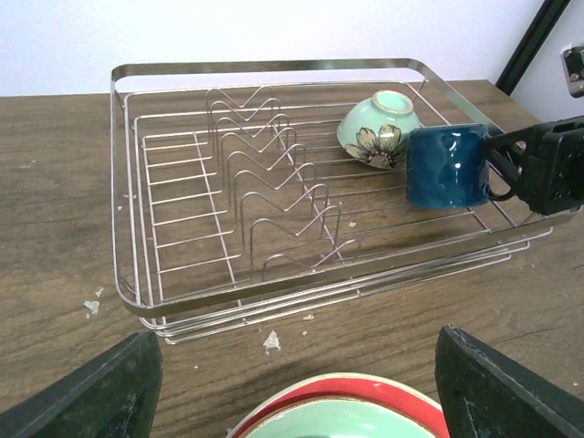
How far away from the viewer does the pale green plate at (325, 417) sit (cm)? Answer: 23.5
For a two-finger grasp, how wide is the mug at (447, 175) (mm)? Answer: 82
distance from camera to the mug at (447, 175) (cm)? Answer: 37.2
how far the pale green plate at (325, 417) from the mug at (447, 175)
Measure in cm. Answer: 26.4
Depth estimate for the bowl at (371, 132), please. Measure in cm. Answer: 45.1
